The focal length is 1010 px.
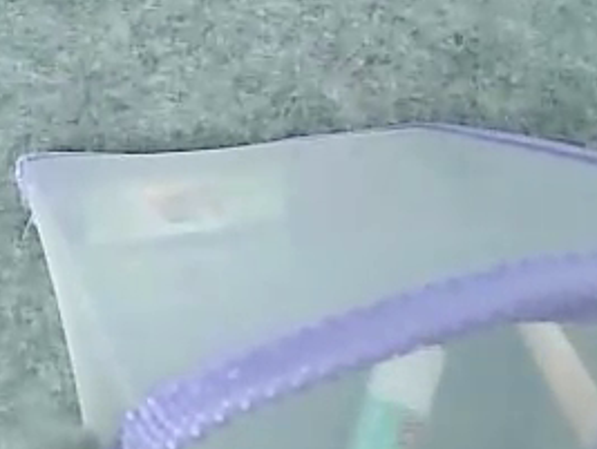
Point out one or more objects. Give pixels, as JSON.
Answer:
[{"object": "pouch", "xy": [363, 271]}]

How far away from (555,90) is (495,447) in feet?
0.398

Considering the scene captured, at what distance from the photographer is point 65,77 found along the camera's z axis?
0.321 metres

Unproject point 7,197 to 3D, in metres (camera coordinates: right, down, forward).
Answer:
(-0.090, -0.009, 0.308)

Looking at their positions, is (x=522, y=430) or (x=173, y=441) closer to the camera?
(x=173, y=441)

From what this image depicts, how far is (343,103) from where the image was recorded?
33.2cm

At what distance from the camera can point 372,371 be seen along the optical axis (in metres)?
0.297

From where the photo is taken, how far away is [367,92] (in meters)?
0.334

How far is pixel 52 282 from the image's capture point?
30.2 centimetres

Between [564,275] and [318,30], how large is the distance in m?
0.222

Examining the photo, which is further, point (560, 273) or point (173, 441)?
point (560, 273)

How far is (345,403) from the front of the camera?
291 mm

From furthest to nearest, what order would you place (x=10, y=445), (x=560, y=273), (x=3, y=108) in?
(x=3, y=108) > (x=10, y=445) > (x=560, y=273)

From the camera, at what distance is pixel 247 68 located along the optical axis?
33.1 centimetres

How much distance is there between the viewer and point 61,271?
30.0 cm

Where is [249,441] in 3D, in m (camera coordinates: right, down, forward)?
(-0.013, 0.060, 0.278)

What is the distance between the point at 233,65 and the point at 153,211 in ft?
0.211

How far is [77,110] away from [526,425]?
0.544ft
